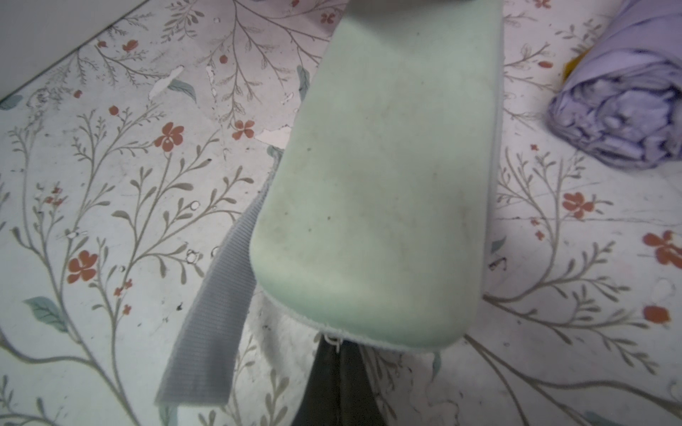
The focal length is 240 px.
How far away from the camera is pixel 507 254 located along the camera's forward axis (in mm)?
108

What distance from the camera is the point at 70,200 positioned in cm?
13.6

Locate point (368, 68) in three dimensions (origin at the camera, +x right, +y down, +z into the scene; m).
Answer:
(0.015, -0.063, 0.115)

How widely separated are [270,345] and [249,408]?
2.2 centimetres

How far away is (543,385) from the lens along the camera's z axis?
90 millimetres

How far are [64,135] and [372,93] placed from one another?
0.651 feet

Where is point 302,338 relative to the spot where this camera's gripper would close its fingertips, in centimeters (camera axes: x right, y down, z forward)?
(-1.6, 0.1, 0.7)

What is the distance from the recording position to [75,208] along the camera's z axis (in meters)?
0.13

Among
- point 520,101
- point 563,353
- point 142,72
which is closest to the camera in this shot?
point 563,353

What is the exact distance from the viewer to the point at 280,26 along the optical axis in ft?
0.58

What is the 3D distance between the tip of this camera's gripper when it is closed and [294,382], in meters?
0.02

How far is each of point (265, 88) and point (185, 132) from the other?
5.6 centimetres

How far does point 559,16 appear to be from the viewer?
0.519 feet

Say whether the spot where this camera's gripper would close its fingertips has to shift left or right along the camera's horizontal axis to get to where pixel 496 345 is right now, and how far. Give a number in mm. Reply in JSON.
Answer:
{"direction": "right", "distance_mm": 63}

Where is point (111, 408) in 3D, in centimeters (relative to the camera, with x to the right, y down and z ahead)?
(-9.3, 7.7, 9.8)

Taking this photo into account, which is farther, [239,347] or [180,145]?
[180,145]

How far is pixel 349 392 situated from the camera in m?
0.06

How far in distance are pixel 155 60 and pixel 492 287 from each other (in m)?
0.25

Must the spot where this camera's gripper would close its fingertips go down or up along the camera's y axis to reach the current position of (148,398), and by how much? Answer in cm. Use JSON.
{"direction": "down", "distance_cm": 2.2}

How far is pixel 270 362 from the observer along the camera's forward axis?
0.10 metres

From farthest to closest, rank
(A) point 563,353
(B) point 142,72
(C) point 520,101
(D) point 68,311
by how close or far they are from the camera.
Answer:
(B) point 142,72 → (C) point 520,101 → (D) point 68,311 → (A) point 563,353

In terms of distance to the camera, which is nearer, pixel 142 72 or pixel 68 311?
pixel 68 311

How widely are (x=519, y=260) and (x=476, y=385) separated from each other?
2.07 inches

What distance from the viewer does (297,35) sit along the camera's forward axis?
172 millimetres

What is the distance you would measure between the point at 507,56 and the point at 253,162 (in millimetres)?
169

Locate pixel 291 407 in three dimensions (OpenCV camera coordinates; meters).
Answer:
(-0.018, 0.073, 0.093)

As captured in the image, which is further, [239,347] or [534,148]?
[534,148]
